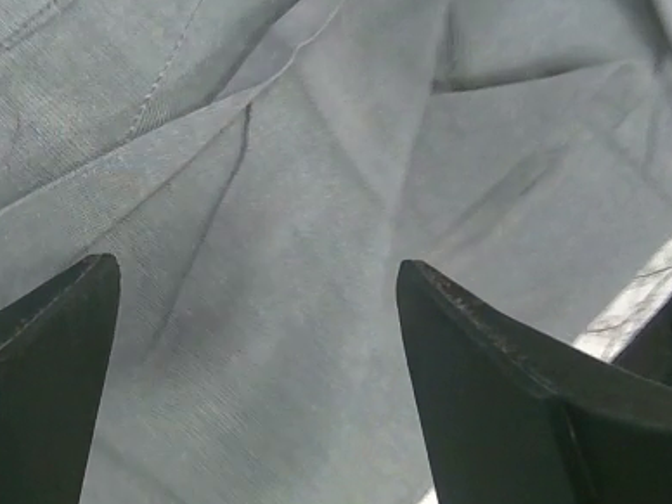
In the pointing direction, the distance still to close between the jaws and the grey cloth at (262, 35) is 8 cm.
